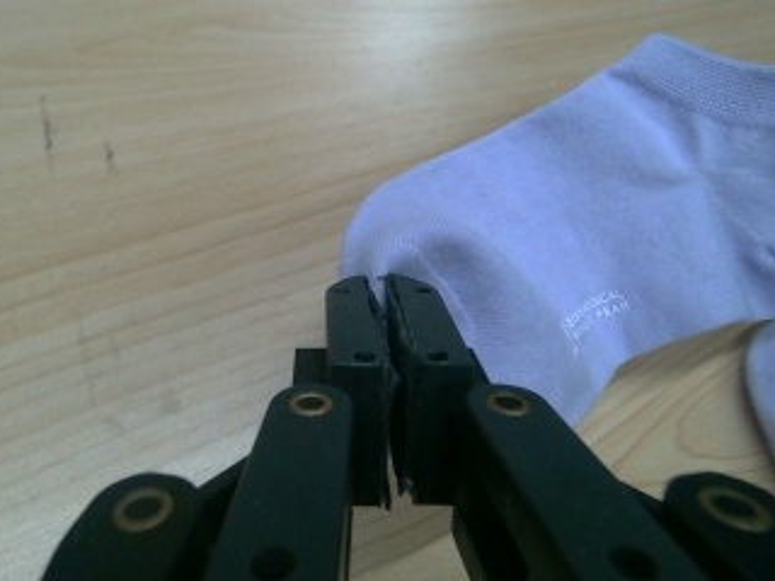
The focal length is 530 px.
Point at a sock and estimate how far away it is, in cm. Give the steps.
Pixel: (618, 228)
Edges: (545, 107), (673, 340)
Size in pixels = sqrt((673 - 545)**2 + (340 - 107)**2) = 266 px
Real size ~ 7.9 cm
Distance from the camera = focal length * real size / size in pixels = 530 * 7.9 / 266 = 15.7 cm
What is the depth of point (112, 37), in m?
0.23
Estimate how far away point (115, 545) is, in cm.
5.2
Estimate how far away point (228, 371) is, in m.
0.16
